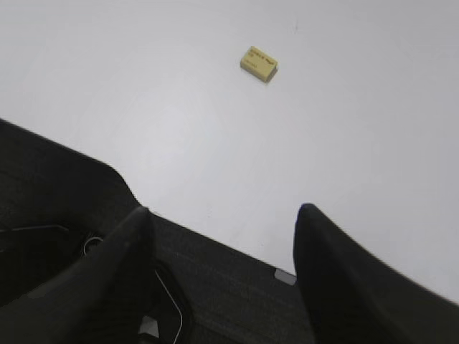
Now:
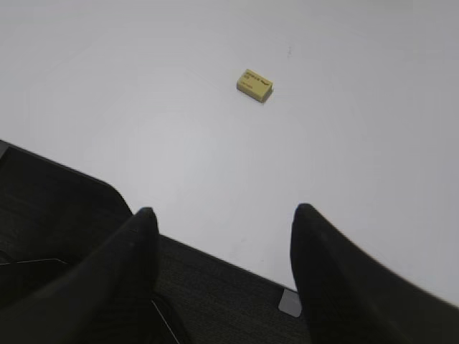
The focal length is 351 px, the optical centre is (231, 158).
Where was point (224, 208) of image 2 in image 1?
[224, 191]
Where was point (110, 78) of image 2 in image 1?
[108, 53]
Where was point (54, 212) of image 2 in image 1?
[55, 179]
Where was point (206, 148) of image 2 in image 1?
[207, 130]
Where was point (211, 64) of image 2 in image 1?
[213, 39]
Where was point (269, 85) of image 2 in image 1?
[274, 64]
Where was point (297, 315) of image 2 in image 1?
[292, 284]
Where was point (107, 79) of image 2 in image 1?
[105, 53]
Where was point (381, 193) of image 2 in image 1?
[383, 180]
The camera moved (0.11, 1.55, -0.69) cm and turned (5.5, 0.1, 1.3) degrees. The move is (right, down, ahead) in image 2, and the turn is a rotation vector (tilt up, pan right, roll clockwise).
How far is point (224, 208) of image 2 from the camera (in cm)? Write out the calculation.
Match in image 1: (224, 191)
Lens distortion: small
Without the rotation = (224, 191) rotated by (-5.5, -0.1, -1.3) degrees = (224, 226)
Disparity in y = 226 − 208 = 18 px
Pixels from centre = 226 − 158 = 68 px
Depth = (focal length × move down − pixels from centre × move ahead) / disparity = (351 × 1.55 − 68 × (-0.69)) / 18 = (544.05 − (-46.92)) / 18 = 590.97 / 18 = 32.8 cm
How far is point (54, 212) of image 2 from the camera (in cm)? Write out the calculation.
Match in image 1: (55, 179)
Lens distortion: small
Without the rotation = (55, 179) rotated by (-5.5, -0.1, -1.3) degrees = (53, 217)
Disparity in y = 217 − 212 = 5 px, too small to triangulate
Estimated depth ≈ 101.4 cm
